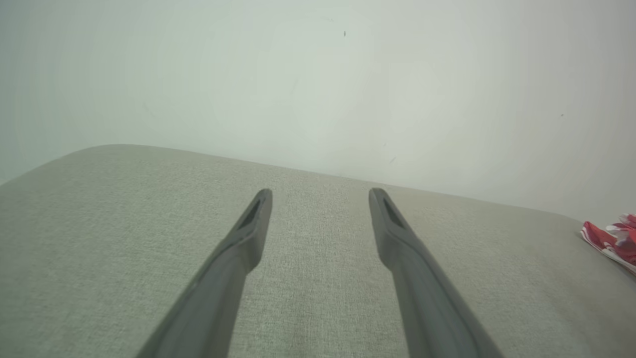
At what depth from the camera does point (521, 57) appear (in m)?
0.514

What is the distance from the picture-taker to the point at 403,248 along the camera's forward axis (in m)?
0.076

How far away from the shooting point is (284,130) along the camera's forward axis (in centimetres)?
57.9

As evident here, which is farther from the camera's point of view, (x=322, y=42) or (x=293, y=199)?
(x=322, y=42)

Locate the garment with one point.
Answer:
(611, 242)

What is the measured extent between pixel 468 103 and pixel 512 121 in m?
0.130

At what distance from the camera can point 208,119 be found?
565 millimetres

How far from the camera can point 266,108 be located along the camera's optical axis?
557 millimetres

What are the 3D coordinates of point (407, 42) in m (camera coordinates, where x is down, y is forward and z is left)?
(-0.283, 0.502, -0.185)

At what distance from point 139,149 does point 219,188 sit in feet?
0.697

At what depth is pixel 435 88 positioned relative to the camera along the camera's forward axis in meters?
0.542

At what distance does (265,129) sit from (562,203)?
2.889 ft

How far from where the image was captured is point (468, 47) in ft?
1.661

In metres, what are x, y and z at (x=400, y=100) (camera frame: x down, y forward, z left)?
(-0.178, 0.553, -0.189)

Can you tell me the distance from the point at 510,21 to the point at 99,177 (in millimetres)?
785

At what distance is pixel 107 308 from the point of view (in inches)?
6.74

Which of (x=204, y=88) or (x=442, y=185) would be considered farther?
(x=442, y=185)
